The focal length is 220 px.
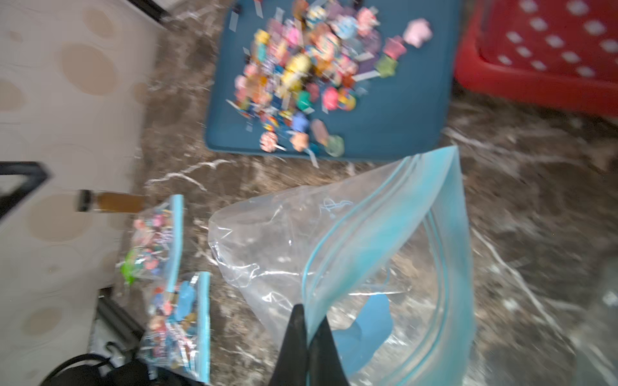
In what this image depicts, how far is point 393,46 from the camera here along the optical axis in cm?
24.3

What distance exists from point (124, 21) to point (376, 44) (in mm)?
692

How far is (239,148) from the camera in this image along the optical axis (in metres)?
0.358

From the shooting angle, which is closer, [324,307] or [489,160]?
[324,307]

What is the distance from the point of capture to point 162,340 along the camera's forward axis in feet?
1.224

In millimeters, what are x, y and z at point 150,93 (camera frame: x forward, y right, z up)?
(559, -407, 236)

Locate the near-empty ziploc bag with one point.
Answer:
(284, 240)

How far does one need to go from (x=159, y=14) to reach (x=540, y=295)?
916mm

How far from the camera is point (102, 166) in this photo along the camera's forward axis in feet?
1.828

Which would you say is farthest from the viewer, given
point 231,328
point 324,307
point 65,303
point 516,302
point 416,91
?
point 65,303

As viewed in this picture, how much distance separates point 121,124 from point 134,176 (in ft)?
0.491

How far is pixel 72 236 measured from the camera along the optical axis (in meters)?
0.523

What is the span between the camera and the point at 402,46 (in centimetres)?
23.8

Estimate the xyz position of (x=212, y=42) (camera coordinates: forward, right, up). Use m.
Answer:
(0.443, -0.194, 0.285)

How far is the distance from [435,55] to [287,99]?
7.04 inches

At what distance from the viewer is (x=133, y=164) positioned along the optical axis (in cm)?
61.3

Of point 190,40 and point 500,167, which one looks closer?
point 500,167

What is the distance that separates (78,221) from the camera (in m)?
0.528
